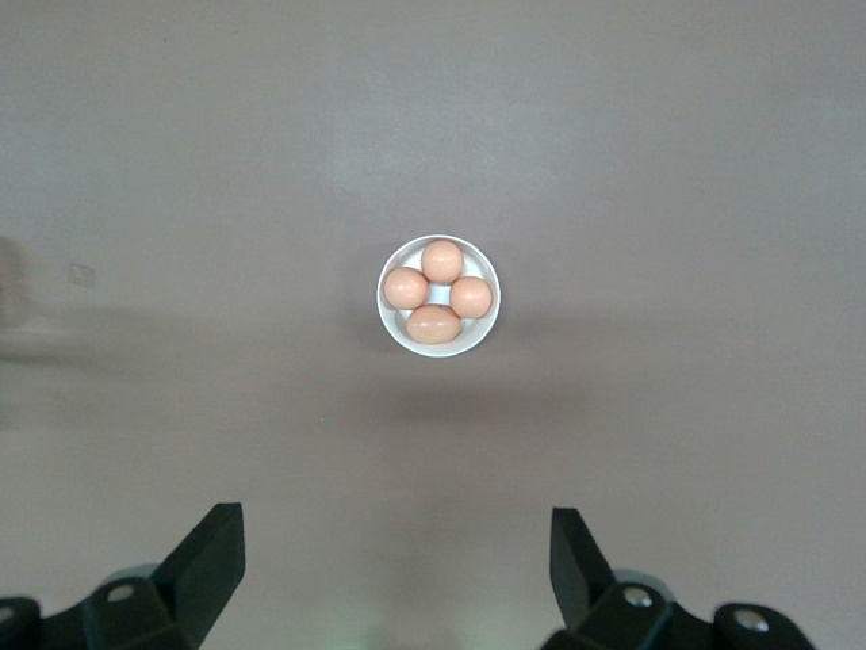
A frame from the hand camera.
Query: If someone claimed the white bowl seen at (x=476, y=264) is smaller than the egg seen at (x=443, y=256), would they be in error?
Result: Yes.
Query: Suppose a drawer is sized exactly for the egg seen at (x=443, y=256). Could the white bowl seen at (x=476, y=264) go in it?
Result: No.
